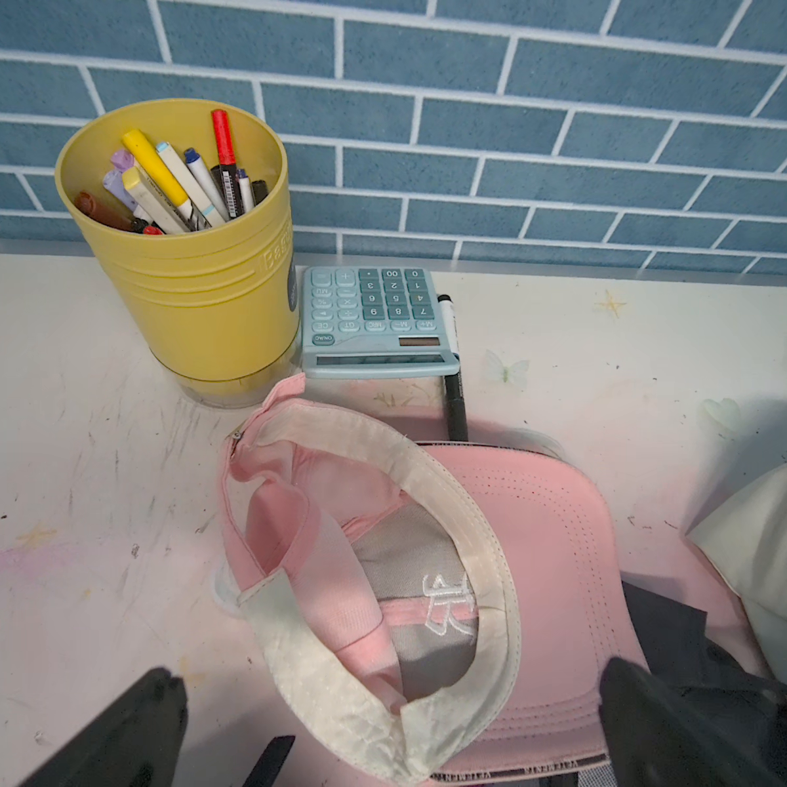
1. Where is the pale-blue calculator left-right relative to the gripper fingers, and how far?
left: 1.5 centimeters
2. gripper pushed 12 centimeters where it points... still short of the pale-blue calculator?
yes
